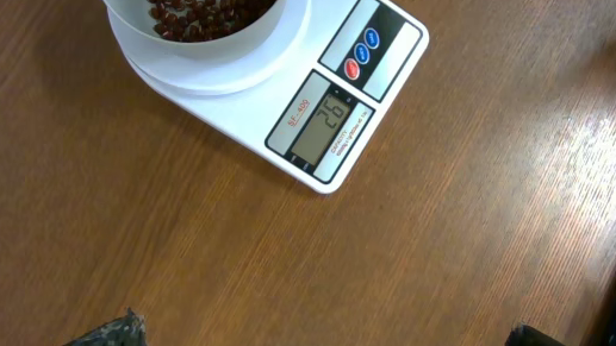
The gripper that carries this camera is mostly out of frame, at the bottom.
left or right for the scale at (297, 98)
Left, no doubt.
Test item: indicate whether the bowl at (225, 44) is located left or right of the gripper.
From what I can see, left.
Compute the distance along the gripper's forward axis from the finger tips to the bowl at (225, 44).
The bowl at (225, 44) is 17.2 centimetres ahead.
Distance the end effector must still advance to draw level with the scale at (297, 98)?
Approximately 21.5 centimetres.
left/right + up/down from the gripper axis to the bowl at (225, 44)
You'd move 6.1 centimetres left and 5.8 centimetres up.
